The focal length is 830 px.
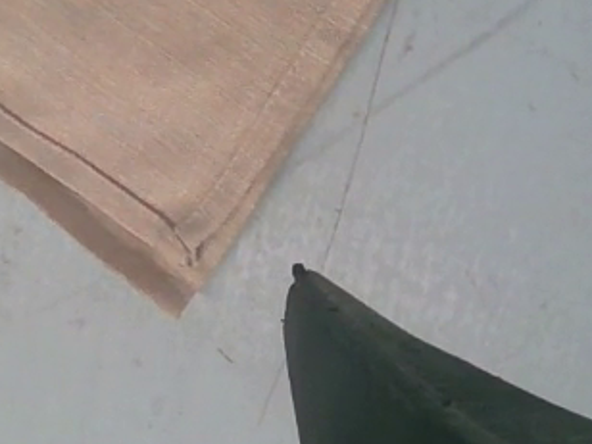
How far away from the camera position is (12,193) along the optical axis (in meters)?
0.285

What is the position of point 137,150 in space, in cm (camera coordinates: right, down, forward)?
(-5.1, -2.3, 26.1)

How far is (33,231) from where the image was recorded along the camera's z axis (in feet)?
0.945

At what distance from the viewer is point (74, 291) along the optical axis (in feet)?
0.961

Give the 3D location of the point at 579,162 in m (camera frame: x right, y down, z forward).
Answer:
(0.068, -0.015, 0.226)

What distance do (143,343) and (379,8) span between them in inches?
5.52

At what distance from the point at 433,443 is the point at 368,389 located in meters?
0.019

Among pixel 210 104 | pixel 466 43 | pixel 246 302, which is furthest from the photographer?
pixel 246 302

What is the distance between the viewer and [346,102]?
0.239 metres

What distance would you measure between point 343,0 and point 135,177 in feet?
0.280

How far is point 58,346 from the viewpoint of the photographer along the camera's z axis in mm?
306

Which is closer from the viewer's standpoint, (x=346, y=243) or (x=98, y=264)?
(x=346, y=243)

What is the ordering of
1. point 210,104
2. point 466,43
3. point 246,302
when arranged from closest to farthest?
point 466,43, point 210,104, point 246,302

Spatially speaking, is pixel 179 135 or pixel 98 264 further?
pixel 98 264

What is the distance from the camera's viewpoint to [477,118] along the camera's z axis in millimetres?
230

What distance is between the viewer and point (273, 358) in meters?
0.275

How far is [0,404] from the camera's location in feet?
1.075

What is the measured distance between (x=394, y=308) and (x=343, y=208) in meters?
0.033

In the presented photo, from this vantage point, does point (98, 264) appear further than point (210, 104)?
Yes

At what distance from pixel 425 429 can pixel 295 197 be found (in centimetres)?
16.7

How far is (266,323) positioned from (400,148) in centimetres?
7.3

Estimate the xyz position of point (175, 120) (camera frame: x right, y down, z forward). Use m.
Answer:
(-0.037, -0.031, 0.254)

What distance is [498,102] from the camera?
0.227 metres
